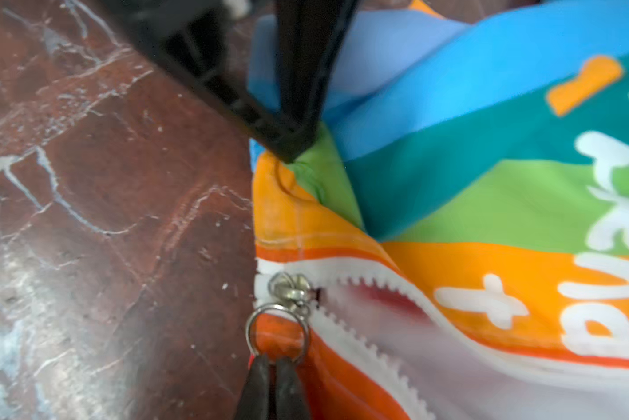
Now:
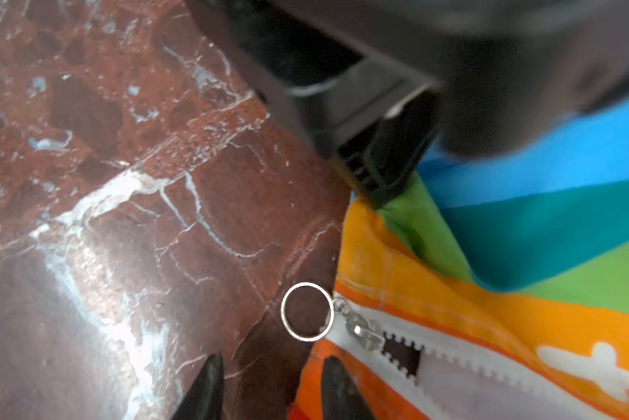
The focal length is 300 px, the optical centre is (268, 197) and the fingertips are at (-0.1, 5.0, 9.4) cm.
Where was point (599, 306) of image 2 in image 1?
[480, 240]
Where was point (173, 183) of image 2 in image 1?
[21, 161]
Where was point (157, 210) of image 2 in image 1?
[2, 192]
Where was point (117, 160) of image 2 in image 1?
out of view
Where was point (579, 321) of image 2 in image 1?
[466, 258]
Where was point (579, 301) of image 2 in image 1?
[461, 238]
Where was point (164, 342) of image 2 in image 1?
[17, 342]
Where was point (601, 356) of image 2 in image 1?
[491, 286]
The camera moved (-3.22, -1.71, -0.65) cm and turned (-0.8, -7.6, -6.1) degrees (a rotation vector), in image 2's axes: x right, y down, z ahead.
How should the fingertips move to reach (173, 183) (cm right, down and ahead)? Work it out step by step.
In image 1: (21, 161)
Lens distortion: small
Without the rotation = (21, 161) rotated by (0.8, 7.6, 6.1) degrees = (86, 138)
Disparity in x = 86 − 173 = -87 px
Pixels from centre = 86 − 268 = -182 px
Depth = (focal length × move right − pixels from centre × move ahead) ÷ disparity = (300 × (-3.22) − (-182) × (-0.65)) ÷ (-87) = (-966 − 118.3) ÷ (-87) = -1084.3 ÷ (-87) = 12.5 cm
Right of the camera = (x − centre x) × depth ÷ focal length = (173 − 268) × 12.5 ÷ 300 = -4.0 cm
Down from the camera = (y − centre y) × depth ÷ focal length = (183 − 197) × 12.5 ÷ 300 = -0.6 cm
From the fingertips = (right, down, depth) − fingertips = (-4.0, -0.6, 12.5) − (-0.1, 5.0, 9.4) = (-3.9, -5.6, 3.1) cm
If I closed now, would that point be between the fingertips? no
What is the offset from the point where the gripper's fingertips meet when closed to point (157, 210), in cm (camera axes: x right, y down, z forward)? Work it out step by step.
In image 1: (2, 192)
Lens distortion: small
Without the rotation = (2, 192) rotated by (0.8, 7.6, 6.1) degrees = (68, 165)
Disparity in x = 68 − 157 = -89 px
Pixels from centre = 68 − 268 = -200 px
Depth = (focal length × move right − pixels from centre × move ahead) ÷ disparity = (300 × (-3.22) − (-200) × (-0.65)) ÷ (-89) = (-966 − 130) ÷ (-89) = -1096 ÷ (-89) = 12.3 cm
Right of the camera = (x − centre x) × depth ÷ focal length = (157 − 268) × 12.3 ÷ 300 = -4.6 cm
Down from the camera = (y − centre y) × depth ÷ focal length = (210 − 197) × 12.3 ÷ 300 = 0.5 cm
From the fingertips = (right, down, depth) − fingertips = (-4.6, 0.5, 12.3) − (-0.1, 5.0, 9.4) = (-4.5, -4.5, 2.9) cm
If I closed now, would that point be between the fingertips? no
